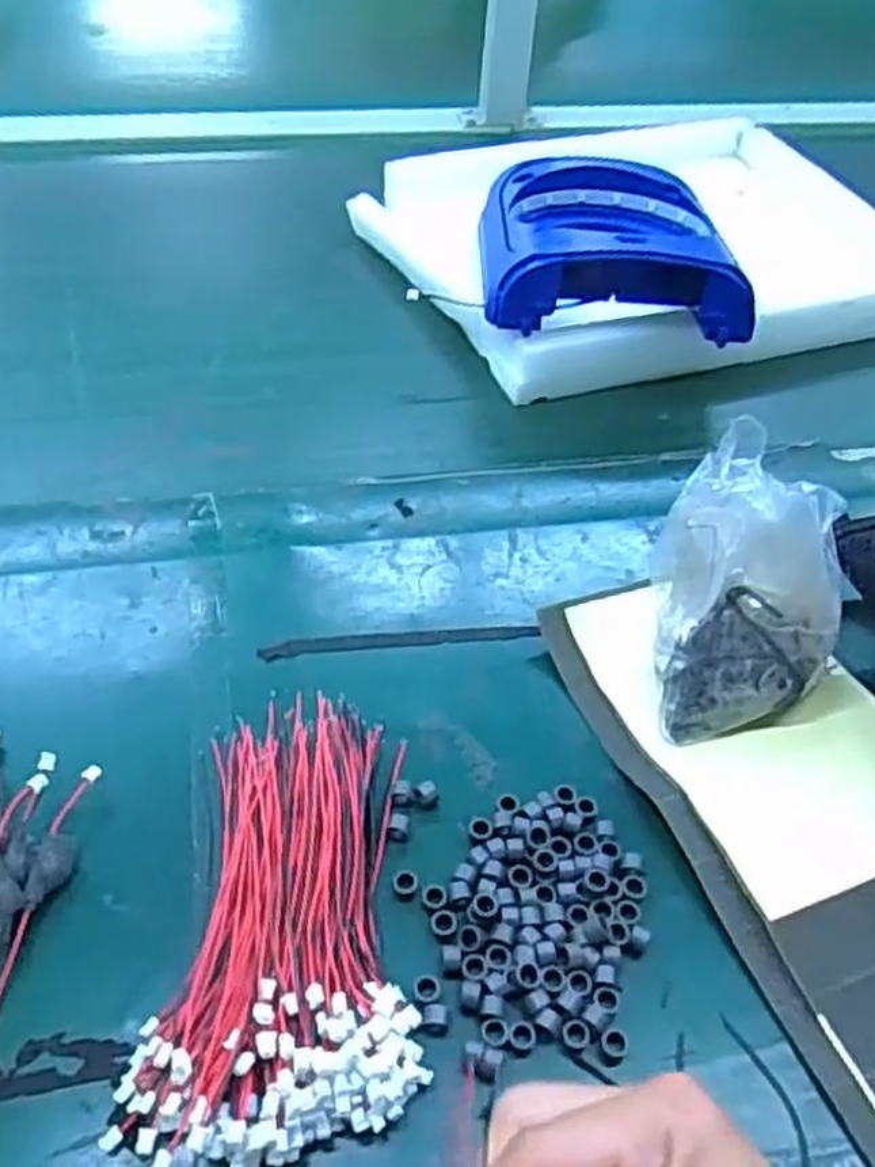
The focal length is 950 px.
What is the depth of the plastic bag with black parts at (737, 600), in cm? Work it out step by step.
Edges: (748, 415), (748, 728)
True size ≈ 14.6 cm
Apparent size = 728 - 415 = 313 px
Distance from the camera = focal length · true size / apparent size = 950 · 14.6 / 313 = 44.3 cm
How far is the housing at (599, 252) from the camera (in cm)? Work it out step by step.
Edges: (481, 266), (750, 282)
True size ≈ 18.7 cm
Apparent size = √((750 - 481)² + (282 - 266)²) = 269 px
Distance from the camera = focal length · true size / apparent size = 950 · 18.7 / 269 = 66.0 cm
